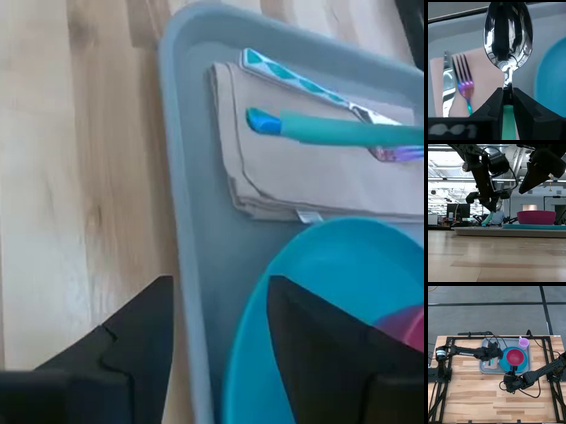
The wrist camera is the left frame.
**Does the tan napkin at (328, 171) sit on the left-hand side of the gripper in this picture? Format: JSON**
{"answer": false}

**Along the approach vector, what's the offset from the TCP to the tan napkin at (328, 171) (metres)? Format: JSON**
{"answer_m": 0.217}

